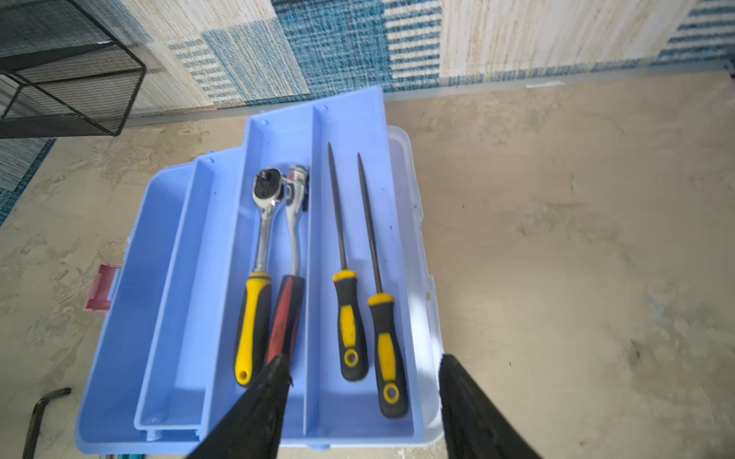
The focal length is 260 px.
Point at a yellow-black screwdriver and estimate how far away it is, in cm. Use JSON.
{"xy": [350, 332], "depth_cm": 15.5}
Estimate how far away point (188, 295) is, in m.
0.239
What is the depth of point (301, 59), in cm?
38.9
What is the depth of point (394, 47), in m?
0.355
